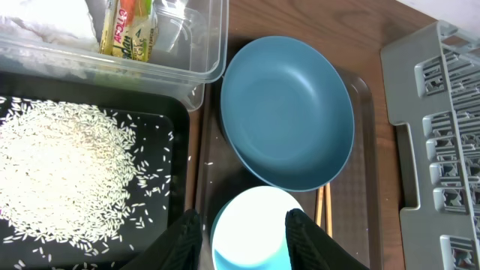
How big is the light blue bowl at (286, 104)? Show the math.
Real size ≈ 20.1 cm
Opposite edges: (245, 47), (329, 181)
Size in pixels = √((329 − 245)² + (181 − 47)²) = 158 px
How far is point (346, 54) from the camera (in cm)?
44.6
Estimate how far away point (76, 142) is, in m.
0.24
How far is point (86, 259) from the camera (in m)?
0.23
